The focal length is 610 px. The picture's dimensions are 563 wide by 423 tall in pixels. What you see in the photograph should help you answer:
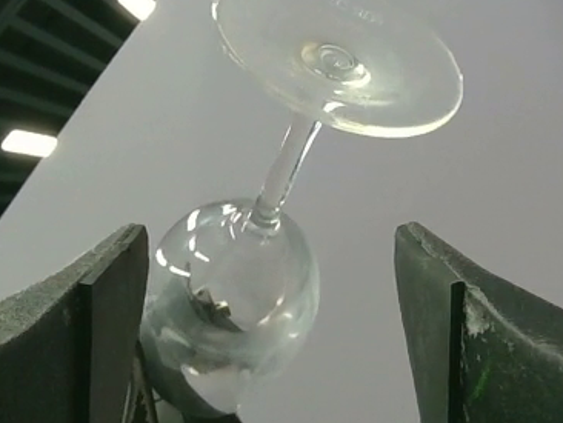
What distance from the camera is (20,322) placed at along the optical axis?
0.087 metres

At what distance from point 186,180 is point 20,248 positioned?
0.808ft

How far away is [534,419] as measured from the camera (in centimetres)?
7.2

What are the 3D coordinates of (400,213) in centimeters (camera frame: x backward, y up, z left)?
(-66.1, -0.1, -12.9)

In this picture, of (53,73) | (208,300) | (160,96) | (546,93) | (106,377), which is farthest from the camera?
(53,73)

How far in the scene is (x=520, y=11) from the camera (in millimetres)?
617

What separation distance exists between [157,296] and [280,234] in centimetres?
5.6

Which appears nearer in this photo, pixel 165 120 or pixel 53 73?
pixel 165 120

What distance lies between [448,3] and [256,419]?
515 mm

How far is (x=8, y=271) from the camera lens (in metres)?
0.783

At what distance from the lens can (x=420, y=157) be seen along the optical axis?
0.651 meters

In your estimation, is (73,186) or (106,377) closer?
(106,377)

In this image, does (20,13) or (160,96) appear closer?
(160,96)

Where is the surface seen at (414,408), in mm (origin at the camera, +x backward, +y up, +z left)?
(-673, -214, -145)

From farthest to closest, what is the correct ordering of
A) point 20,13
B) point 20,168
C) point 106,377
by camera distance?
point 20,168
point 20,13
point 106,377

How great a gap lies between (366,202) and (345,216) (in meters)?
0.028

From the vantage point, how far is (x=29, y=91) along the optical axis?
2.745 metres

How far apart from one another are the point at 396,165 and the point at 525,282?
18.1 cm

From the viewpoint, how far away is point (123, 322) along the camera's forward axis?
0.125m

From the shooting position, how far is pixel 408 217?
660 mm

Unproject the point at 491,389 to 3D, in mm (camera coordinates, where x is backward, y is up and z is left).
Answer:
(-86, -25, -29)

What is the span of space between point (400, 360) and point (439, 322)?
0.588 metres

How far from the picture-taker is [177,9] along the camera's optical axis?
697mm
